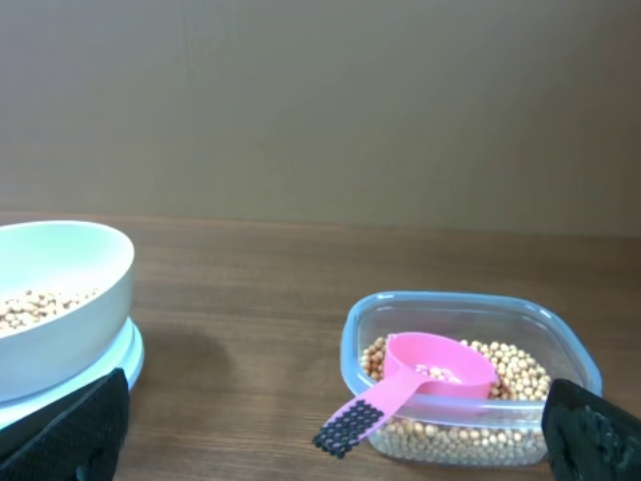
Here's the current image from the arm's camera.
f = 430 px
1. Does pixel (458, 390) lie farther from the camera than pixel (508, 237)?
no
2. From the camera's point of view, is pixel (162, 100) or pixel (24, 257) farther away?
pixel (162, 100)
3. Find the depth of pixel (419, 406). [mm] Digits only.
238
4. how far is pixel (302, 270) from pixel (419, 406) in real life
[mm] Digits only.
293
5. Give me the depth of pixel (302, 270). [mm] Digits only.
515
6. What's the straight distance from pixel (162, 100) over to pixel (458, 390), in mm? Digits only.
515
